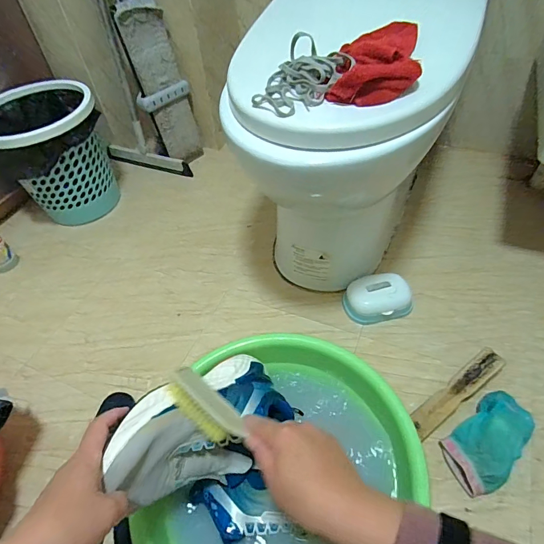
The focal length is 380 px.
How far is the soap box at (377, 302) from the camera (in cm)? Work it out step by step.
Endpoints: (342, 299), (412, 298)
True span ~ 14.3 cm
Span in pixels = sqrt((412 - 342)**2 + (299 - 298)**2) = 70 px
Distance from the camera = focal length * true span / span in pixels = 380 * 14.3 / 70 = 77.6 cm
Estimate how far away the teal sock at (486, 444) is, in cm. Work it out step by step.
Endpoints: (528, 411), (458, 483)
True span ~ 15.6 cm
Span in pixels = sqrt((528 - 458)**2 + (483 - 411)**2) = 100 px
Distance from the camera = focal length * true span / span in pixels = 380 * 15.6 / 100 = 59.3 cm
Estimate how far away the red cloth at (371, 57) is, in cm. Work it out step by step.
Endpoints: (326, 99), (416, 24)
True span ~ 15.7 cm
Span in pixels = sqrt((416 - 326)**2 + (99 - 24)**2) = 117 px
Distance from the camera = focal length * true span / span in pixels = 380 * 15.7 / 117 = 51.0 cm
